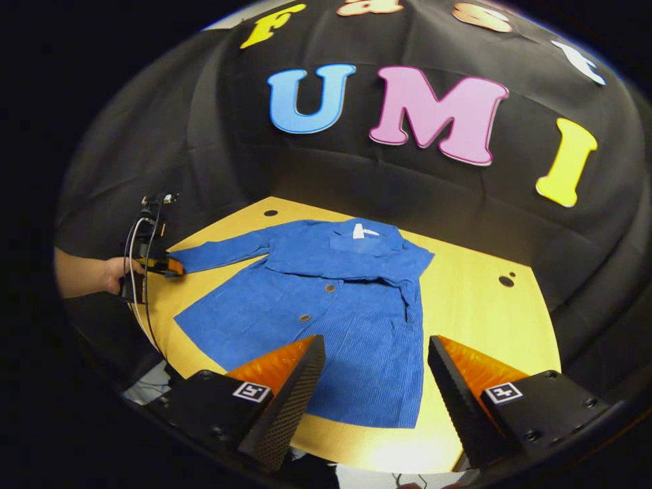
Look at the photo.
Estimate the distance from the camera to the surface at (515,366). 23.7 cm
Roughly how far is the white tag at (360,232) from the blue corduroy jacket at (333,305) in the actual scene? 34.9 cm
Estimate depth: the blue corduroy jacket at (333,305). 41.6 cm
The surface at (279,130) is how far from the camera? 70.2 cm
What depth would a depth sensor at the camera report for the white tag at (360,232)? 69.7 cm
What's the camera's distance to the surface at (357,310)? 40.5 cm
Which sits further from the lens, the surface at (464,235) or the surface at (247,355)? the surface at (464,235)
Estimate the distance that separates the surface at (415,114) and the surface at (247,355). 72.9 cm
